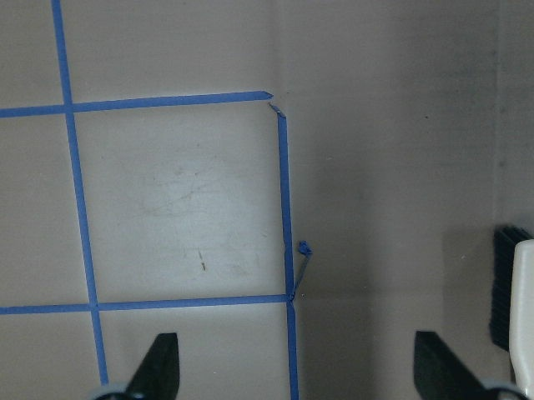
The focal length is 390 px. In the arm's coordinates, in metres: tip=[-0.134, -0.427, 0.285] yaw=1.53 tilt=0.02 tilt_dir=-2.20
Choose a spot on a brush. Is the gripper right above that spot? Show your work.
Brush: pixel (513, 292)
Going straight down, the gripper lands at: (285, 225)
Gap right in the image ≈ 0.236 m
Gap up in the image ≈ -0.067 m
Image right, in the arm's axes = (cos(yaw), sin(yaw)) = (cos(1.53), sin(1.53)) = (0.041, 0.999)
Image up, in the arm's axes = (-sin(yaw), cos(yaw)) = (-0.999, 0.041)
Move = gap right × image right + gap up × image up = 0.236 × (0.041, 0.999) + (-0.067) × (-0.999, 0.041) = (0.077, 0.233) m
Goal = tip + move = (-0.134, -0.427) + (0.077, 0.233) = (-0.057, -0.194) m
Length of the move = √(0.077² + 0.233²) = 0.245 m
Lined up (within 0.02 m)? 0.245 ≥ 0.02, so no
